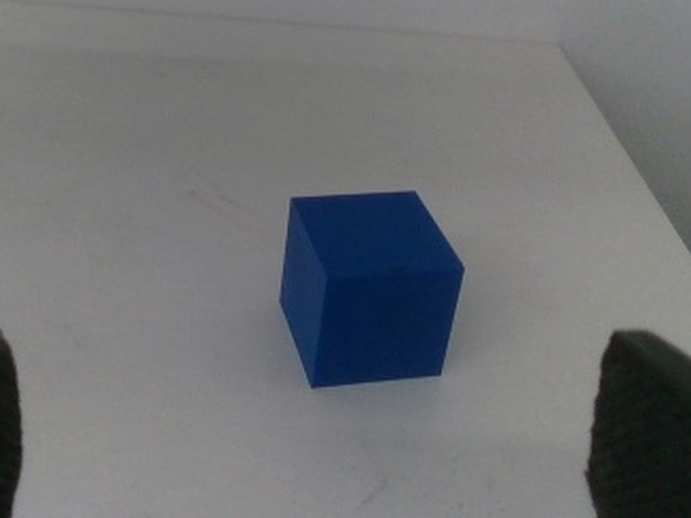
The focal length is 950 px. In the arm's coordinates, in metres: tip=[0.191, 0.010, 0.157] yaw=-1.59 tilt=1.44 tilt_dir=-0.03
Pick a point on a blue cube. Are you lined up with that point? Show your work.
Blue cube: pixel (372, 275)
Spot straight below the gripper: below the picture
Gap right in the picture ≈ 0.043 m
Gap up in the picture ≈ 0.177 m
Picture right, in the arm's axes = (cos(yaw), sin(yaw)) = (cos(-1.59), sin(-1.59)) = (-0.019, -1.000)
Picture up, in the arm's axes = (-sin(yaw), cos(yaw)) = (1.000, -0.019)
Move = gap right × picture right + gap up × picture up = 0.043 × (-0.019, -1.000) + 0.177 × (1.000, -0.019) = (0.176, -0.046) m
Target = tip + move = (0.191, 0.010) + (0.176, -0.046) = (0.367, -0.036) m
Length of the move = √(0.176² + (-0.046)²) = 0.182 m
Lined up (within 0.02 m)? 0.182 ≥ 0.02, so no
